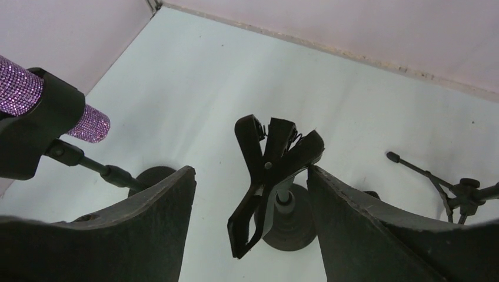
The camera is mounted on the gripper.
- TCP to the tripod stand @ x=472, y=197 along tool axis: 0.07 m.
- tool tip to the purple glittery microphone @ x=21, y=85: 0.20 m.
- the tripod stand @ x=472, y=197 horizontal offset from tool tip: 0.29 m to the right.
